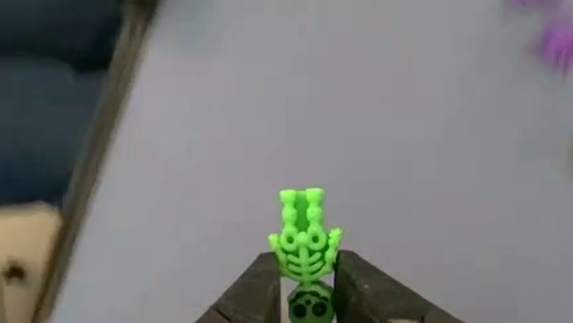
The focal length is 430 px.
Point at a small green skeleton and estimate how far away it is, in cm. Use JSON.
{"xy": [304, 245], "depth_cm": 10.1}
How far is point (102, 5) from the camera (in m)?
0.512
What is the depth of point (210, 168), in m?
0.274
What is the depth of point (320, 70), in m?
0.259
